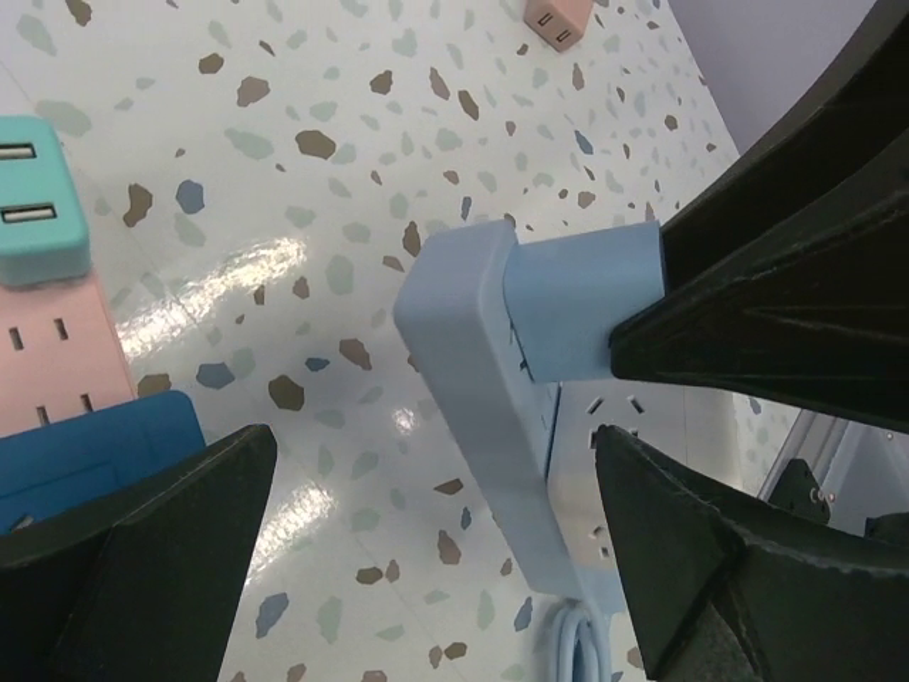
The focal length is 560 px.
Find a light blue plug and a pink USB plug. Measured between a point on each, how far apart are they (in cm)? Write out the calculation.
Light blue plug: at (43, 220), depth: about 15.6 cm
Pink USB plug: at (557, 22), depth: about 38.4 cm
Difference across the image: about 26.6 cm
Depth difference = 38.4 - 15.6 = 22.8 cm
Distance = sqrt(difference across the image^2 + depth difference^2) = sqrt(26.6^2 + 22.8^2) = 35.0 cm
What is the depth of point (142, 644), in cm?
8.6
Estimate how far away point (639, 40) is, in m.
0.470
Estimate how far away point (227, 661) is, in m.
0.229
